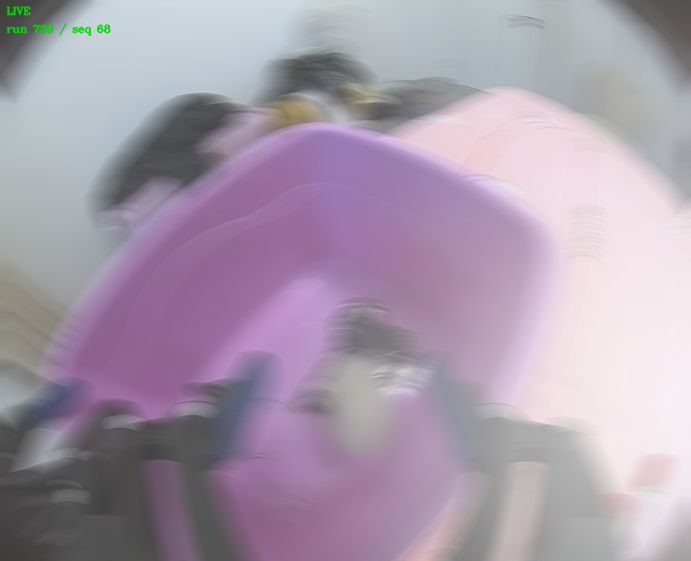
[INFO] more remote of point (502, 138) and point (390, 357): point (502, 138)
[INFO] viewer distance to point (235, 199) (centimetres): 21
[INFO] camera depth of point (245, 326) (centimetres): 30
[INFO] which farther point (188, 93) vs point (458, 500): point (188, 93)
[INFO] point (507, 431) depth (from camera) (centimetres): 6
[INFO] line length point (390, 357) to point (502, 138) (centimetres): 63
